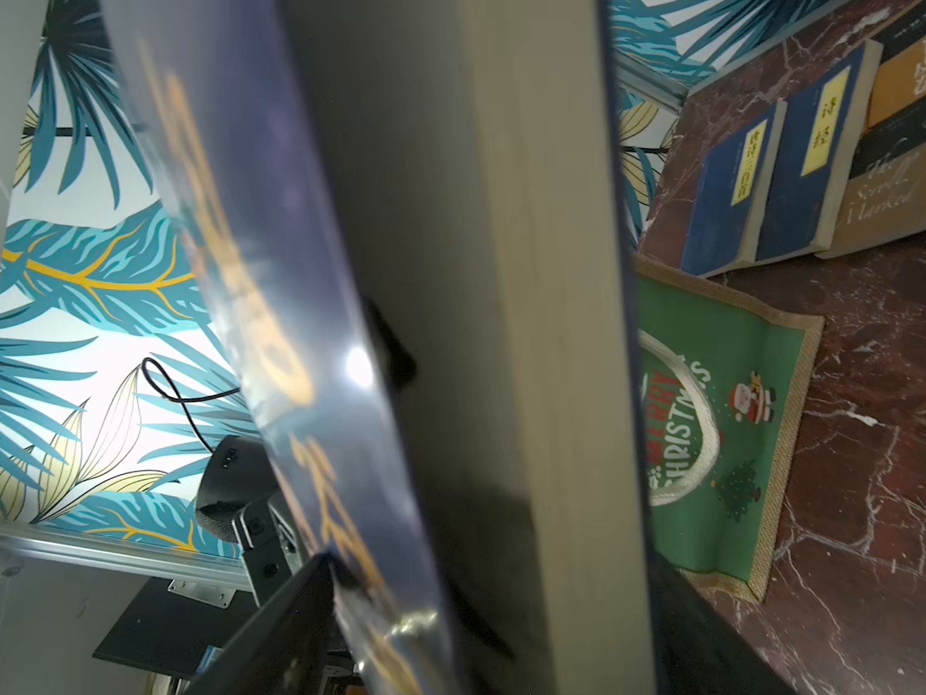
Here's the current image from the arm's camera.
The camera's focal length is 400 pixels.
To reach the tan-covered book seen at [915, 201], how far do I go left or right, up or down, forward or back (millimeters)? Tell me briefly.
335 mm right, 45 mm up and 261 mm forward to get there.
